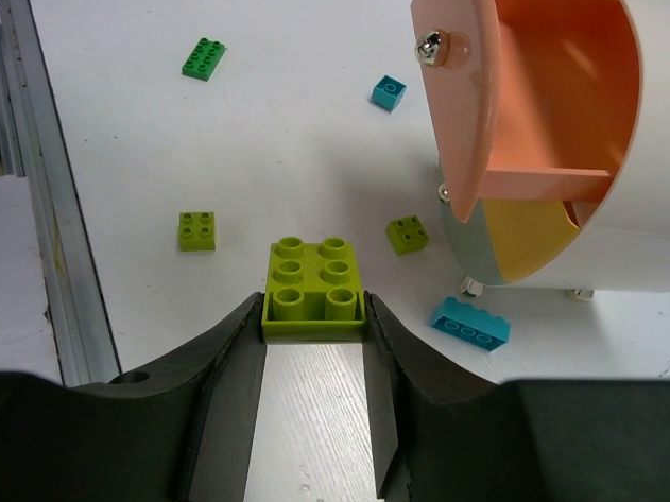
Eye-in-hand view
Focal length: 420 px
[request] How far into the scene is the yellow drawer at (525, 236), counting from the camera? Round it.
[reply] 12 inches
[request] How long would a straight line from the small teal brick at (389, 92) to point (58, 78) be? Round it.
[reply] 15 inches
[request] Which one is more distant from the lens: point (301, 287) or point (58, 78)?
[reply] point (58, 78)
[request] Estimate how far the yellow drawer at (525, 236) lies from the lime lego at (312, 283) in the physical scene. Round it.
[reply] 8 inches
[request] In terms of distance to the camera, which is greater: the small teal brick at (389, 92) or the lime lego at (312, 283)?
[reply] the small teal brick
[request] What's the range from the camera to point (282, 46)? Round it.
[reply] 22 inches
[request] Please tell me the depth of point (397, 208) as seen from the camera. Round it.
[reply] 18 inches
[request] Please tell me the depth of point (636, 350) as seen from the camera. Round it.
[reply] 17 inches
